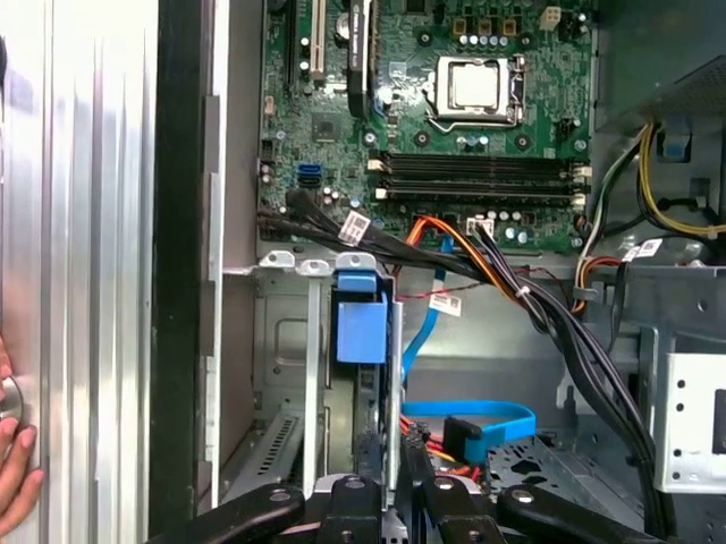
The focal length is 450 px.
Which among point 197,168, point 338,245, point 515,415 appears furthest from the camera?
point 338,245

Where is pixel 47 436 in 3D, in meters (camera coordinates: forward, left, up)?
(0.359, 0.254, -0.129)

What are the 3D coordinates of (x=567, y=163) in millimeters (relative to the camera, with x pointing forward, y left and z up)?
(322, -149, 83)

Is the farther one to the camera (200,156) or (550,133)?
(550,133)

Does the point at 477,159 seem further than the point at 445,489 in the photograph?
Yes

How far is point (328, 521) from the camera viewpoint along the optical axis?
95mm

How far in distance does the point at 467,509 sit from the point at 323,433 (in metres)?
0.115

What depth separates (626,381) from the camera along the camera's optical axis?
342 millimetres

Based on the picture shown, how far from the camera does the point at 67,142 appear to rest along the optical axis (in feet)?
1.154

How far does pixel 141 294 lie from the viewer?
355 mm

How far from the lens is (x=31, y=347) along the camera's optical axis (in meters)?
0.357

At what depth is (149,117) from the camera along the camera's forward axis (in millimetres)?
351

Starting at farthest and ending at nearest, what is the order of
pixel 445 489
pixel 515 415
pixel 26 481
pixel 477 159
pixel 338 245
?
pixel 26 481
pixel 477 159
pixel 338 245
pixel 515 415
pixel 445 489

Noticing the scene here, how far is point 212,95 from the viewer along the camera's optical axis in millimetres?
183

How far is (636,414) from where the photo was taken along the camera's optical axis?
0.230 meters

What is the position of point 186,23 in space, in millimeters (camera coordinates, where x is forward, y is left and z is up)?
(177, 70, 102)

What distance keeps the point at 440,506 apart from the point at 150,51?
15.18 inches

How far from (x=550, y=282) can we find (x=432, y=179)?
0.120 metres

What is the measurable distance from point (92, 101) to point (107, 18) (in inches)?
2.59

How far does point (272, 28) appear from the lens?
0.332m

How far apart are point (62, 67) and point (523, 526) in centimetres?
43.1

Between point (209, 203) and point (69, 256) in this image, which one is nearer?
point (209, 203)

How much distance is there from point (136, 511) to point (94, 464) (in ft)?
0.169
